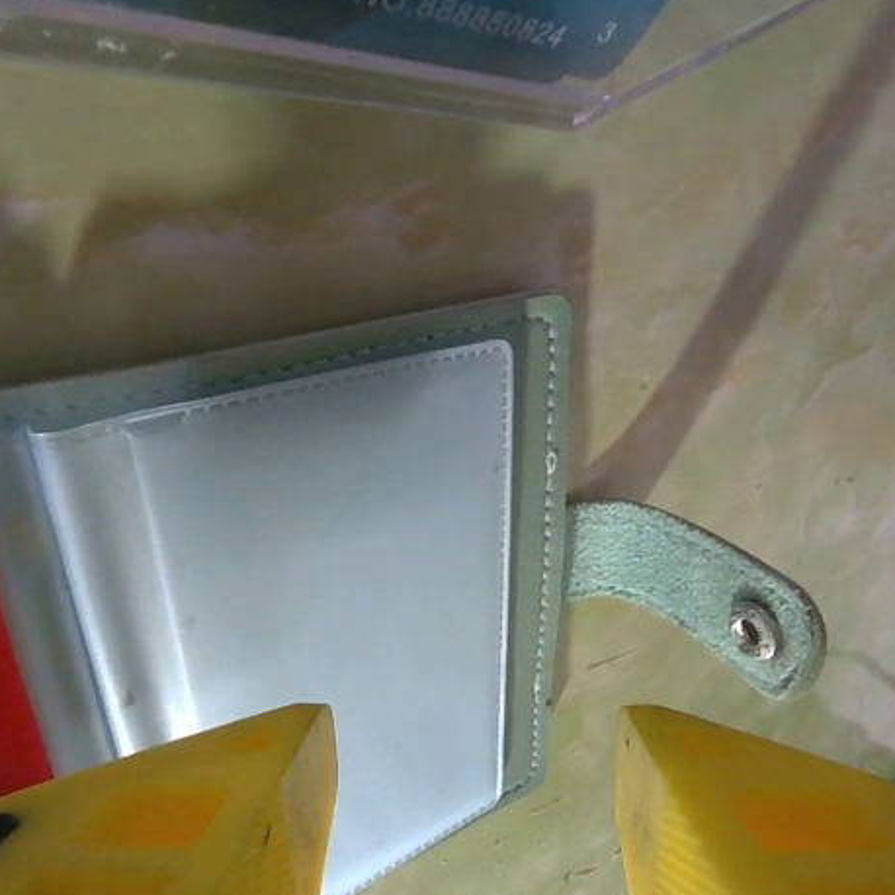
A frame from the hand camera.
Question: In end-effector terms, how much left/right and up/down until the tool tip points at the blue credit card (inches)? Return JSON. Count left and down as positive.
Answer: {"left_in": -0.2, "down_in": -2.8}

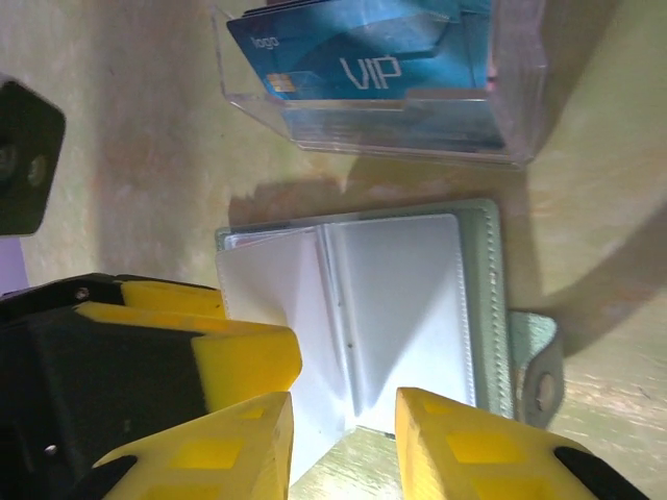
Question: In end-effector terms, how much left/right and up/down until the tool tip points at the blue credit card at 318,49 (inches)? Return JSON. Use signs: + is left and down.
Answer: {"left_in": 0.3, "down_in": -3.0}

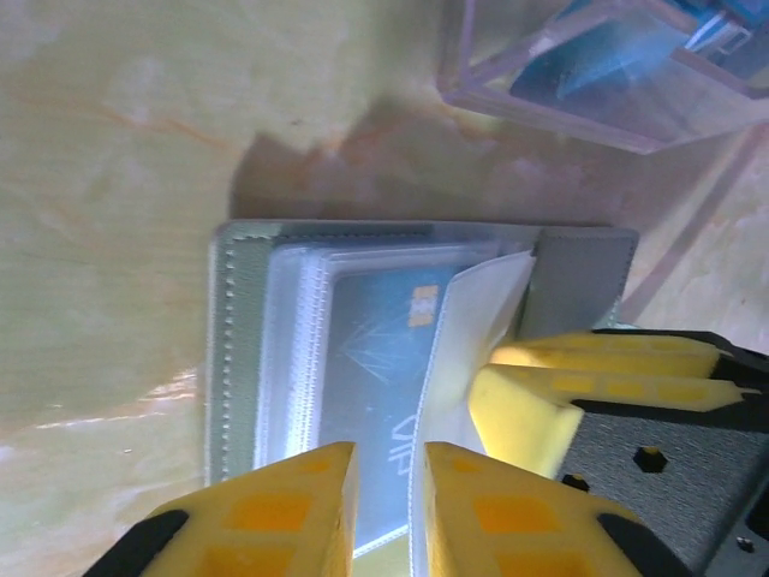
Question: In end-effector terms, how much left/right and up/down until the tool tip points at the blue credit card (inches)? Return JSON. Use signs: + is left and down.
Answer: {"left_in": 0.0, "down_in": -0.5}

